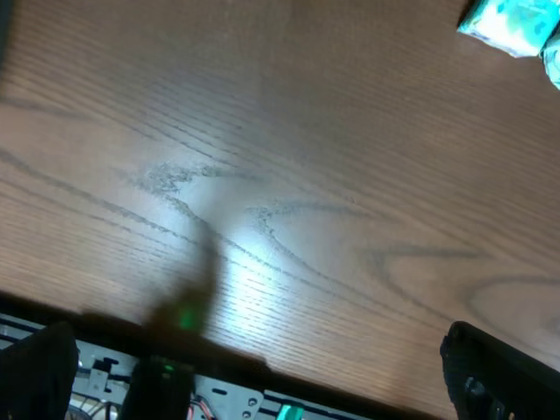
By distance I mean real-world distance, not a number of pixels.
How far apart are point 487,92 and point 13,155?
389 millimetres

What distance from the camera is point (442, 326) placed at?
1.262 ft

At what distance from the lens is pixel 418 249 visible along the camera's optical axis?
350 millimetres

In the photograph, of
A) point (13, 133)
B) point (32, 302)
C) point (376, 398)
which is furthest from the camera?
point (376, 398)

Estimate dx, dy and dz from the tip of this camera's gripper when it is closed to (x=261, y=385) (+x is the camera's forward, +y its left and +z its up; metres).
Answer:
(0.304, 0.013, -0.152)

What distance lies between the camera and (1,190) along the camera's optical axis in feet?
1.05

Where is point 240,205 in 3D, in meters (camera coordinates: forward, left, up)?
(0.331, 0.035, 0.004)

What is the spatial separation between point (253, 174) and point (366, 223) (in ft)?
0.36

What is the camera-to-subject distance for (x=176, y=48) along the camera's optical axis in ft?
0.92

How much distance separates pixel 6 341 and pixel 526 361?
44.5 cm

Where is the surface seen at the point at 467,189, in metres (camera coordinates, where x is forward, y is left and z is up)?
(0.329, -0.158, 0.017)

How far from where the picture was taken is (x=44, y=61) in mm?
280

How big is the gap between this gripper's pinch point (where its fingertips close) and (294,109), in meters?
0.23

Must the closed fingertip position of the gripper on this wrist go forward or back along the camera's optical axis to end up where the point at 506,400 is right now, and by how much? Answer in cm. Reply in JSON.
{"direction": "back", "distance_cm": 2.4}

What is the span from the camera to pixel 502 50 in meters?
0.29

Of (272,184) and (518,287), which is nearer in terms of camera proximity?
(272,184)

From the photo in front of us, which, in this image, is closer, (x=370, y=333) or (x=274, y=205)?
(x=274, y=205)

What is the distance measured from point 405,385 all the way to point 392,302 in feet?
0.37

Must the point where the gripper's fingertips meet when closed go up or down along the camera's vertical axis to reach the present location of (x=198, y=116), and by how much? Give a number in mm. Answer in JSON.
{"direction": "up", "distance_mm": 109}

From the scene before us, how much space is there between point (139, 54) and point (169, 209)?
12.8 centimetres

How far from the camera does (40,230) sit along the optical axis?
0.34 metres

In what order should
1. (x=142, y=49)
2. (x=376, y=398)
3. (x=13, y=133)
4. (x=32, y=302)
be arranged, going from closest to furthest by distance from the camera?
(x=142, y=49) < (x=13, y=133) < (x=32, y=302) < (x=376, y=398)

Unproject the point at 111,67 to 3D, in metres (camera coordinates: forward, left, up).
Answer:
(0.284, 0.130, 0.110)

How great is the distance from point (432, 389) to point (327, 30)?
0.38 m

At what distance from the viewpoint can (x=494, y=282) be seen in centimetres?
36.5

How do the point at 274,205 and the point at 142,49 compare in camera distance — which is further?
the point at 274,205

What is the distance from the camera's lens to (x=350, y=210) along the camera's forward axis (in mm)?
334
